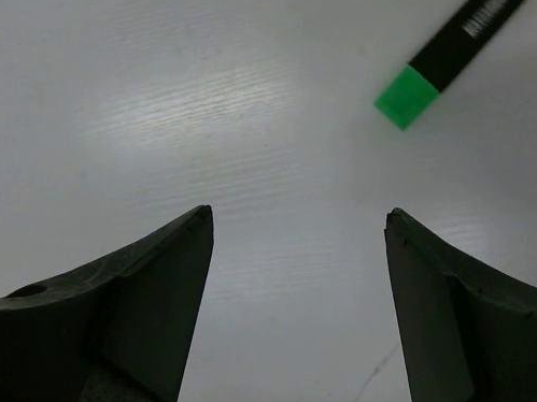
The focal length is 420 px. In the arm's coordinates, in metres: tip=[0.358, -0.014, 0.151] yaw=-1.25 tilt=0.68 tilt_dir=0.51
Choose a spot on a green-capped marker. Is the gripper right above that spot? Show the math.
Green-capped marker: at (450, 51)
Going straight down, the gripper lands at: (338, 151)
Error right in the picture ≈ 0.066 m
Error up in the picture ≈ 0.063 m
Picture right, in the arm's axes = (cos(yaw), sin(yaw)) = (cos(-1.25), sin(-1.25)) = (0.315, -0.949)
Picture up, in the arm's axes = (-sin(yaw), cos(yaw)) = (0.949, 0.315)
Move = error right * picture right + error up * picture up = 0.066 * (0.315, -0.949) + 0.063 * (0.949, 0.315) = (0.081, -0.043) m
Target = tip + move = (0.358, -0.014) + (0.081, -0.043) = (0.439, -0.057) m
Distance to move = sqrt(0.081^2 + (-0.043)^2) = 0.092 m
Lined up (within 0.02 m)? 0.092 >= 0.02, so no
